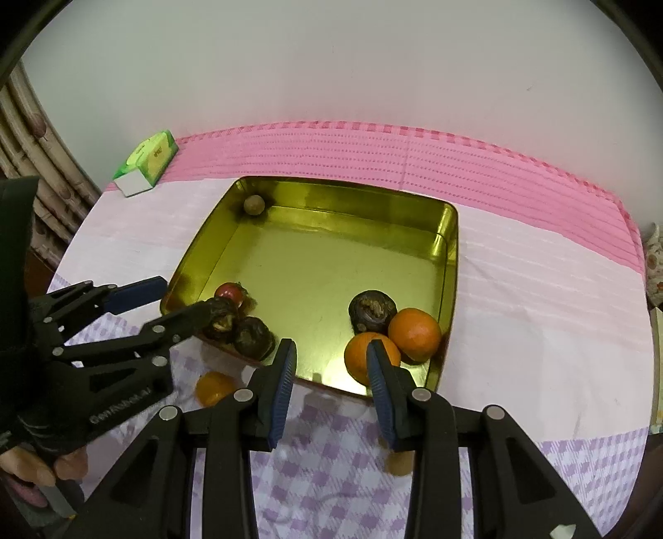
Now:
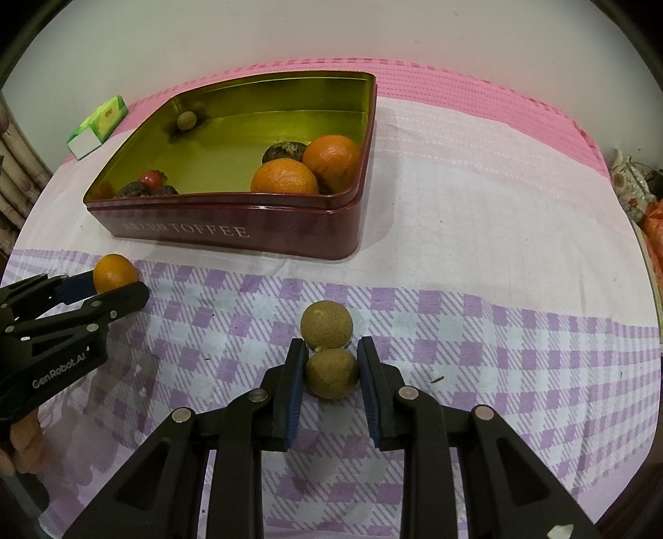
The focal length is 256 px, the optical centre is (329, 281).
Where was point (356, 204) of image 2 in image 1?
hidden
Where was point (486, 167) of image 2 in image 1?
[536, 308]
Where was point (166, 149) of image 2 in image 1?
[234, 234]
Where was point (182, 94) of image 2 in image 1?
[249, 177]
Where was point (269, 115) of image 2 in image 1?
[342, 219]
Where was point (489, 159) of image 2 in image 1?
[541, 295]
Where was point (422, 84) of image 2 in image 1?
[489, 179]
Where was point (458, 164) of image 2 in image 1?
[513, 309]
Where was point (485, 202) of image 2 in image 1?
[526, 354]
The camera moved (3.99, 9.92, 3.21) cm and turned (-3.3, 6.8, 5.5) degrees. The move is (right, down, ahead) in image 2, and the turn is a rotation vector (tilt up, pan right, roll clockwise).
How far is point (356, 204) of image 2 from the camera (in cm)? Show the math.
Match in image 1: hidden, so can't triangulate
Depth by eye ≈ 11.5 cm
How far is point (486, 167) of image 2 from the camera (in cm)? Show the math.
Match in image 1: (536, 308)
Lens distortion: too large to triangulate
Depth by eye ≈ 18.3 cm
